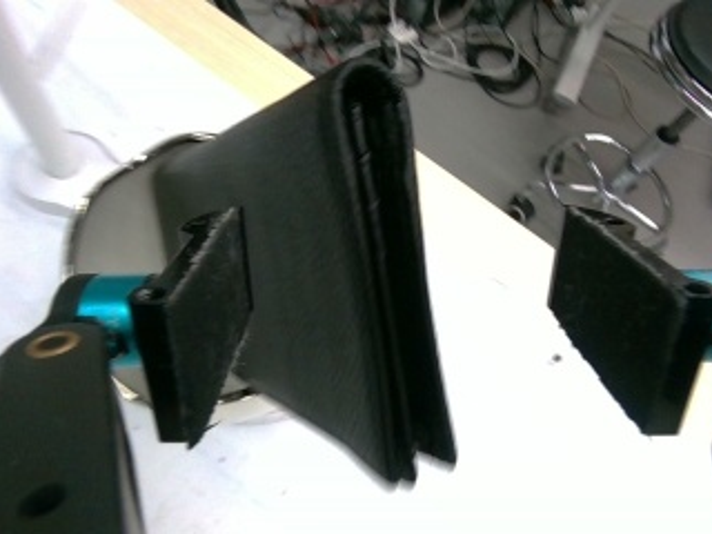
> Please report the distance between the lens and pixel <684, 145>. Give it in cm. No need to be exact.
140 cm.
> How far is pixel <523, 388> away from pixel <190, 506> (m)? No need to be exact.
0.21 m.
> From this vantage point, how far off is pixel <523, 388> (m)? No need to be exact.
0.31 m.
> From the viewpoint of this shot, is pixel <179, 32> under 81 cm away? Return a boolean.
True
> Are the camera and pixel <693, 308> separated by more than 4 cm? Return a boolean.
True
